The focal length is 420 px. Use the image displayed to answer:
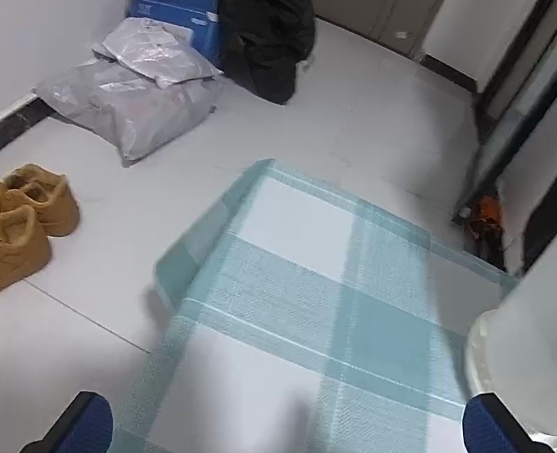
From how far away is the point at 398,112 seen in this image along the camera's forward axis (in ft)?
5.223

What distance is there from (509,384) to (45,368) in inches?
24.53

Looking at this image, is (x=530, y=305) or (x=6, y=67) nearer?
(x=530, y=305)

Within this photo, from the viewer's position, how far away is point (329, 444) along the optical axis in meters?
0.190

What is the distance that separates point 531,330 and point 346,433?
11.8 centimetres

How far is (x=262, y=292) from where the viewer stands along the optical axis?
0.806 ft

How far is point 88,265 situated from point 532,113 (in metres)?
1.032

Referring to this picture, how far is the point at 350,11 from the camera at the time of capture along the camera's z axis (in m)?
2.224

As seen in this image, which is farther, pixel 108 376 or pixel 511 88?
pixel 511 88

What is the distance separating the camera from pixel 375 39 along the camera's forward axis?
2279mm

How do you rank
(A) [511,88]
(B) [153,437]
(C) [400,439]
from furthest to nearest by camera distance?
(A) [511,88] > (C) [400,439] > (B) [153,437]

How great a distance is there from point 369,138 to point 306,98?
0.266 meters

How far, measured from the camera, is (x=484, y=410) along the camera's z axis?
0.087m

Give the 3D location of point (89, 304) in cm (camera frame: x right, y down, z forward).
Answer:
(-32.4, 12.5, 65.5)

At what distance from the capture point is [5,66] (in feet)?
2.472

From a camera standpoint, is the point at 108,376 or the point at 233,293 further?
the point at 108,376

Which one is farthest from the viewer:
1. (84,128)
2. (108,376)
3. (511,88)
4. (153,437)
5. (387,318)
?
(511,88)

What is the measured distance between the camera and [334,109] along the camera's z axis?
142.7 cm

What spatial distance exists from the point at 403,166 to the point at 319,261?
1.099 m

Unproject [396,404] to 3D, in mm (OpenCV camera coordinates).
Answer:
(69, 101, 218)

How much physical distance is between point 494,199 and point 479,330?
1.083 m

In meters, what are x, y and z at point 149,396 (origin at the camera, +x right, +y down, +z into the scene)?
(-0.062, 0.079, 0.180)

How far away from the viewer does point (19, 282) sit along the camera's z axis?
2.090 feet
